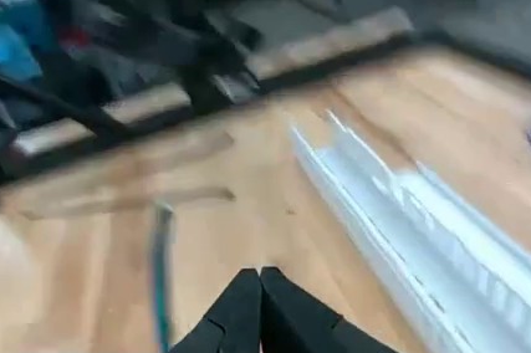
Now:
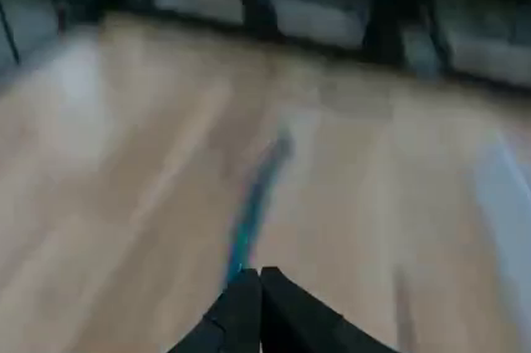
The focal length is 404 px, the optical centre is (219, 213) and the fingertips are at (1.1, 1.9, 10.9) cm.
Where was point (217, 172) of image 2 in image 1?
[124, 265]
